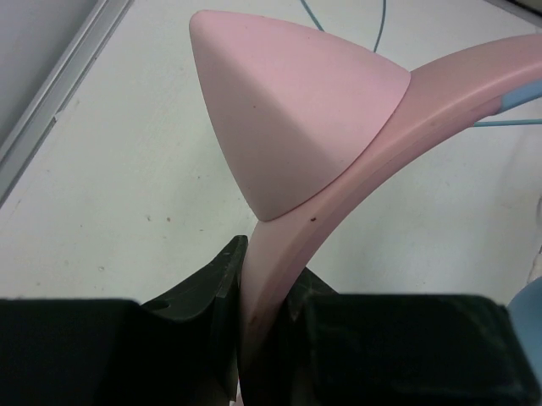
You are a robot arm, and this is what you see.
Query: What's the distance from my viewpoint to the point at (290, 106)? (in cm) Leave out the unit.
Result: 7.2
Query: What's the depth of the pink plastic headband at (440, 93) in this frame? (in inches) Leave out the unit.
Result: 2.6
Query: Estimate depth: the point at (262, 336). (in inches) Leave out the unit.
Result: 3.3
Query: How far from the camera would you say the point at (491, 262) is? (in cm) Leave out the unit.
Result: 46.2
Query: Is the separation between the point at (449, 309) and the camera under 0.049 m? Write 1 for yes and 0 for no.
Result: 1
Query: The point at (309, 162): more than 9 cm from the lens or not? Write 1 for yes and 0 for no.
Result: 0
